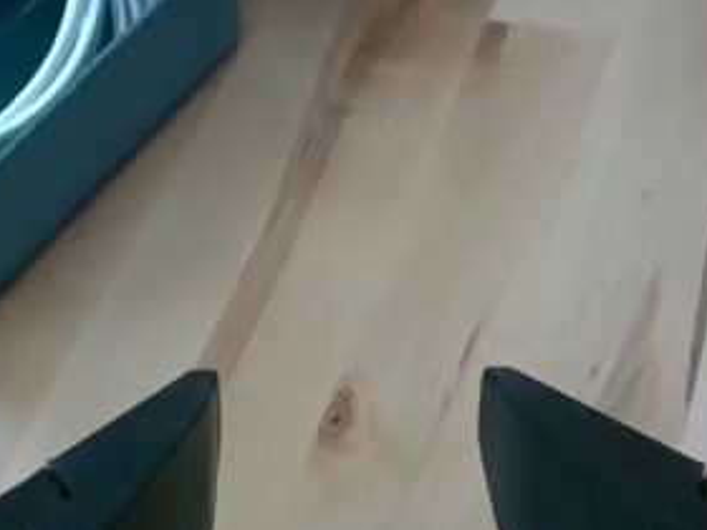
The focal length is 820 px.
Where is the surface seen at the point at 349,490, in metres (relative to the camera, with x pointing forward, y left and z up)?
(0.216, 0.002, -0.059)

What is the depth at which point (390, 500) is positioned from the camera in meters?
0.213

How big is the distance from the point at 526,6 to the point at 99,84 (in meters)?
0.151

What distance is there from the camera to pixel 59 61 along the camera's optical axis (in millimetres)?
261

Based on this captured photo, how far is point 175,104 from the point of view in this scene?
11.76 inches

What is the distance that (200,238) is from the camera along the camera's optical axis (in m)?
0.270

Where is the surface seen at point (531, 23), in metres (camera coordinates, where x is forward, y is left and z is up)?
(0.291, -0.061, 0.084)

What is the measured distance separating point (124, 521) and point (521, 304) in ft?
0.592

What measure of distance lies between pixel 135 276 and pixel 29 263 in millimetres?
44

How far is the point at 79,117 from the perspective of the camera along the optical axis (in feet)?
0.843

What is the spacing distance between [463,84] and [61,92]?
13.3cm

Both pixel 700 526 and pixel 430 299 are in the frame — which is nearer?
pixel 700 526

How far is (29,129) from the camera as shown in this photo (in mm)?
241

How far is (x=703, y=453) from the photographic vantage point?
205 mm

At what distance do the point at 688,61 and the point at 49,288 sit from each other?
0.221m

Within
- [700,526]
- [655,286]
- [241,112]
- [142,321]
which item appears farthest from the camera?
[241,112]

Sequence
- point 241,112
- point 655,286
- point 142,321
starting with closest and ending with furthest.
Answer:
point 655,286
point 142,321
point 241,112

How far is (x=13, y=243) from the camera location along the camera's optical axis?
26.2 cm

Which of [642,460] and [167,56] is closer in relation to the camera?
[642,460]

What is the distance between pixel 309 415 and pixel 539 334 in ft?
0.219

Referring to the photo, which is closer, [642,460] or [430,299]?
[642,460]

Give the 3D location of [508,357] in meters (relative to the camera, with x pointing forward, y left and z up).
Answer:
(0.227, -0.041, -0.025)

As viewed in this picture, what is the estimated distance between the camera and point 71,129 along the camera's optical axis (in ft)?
0.844
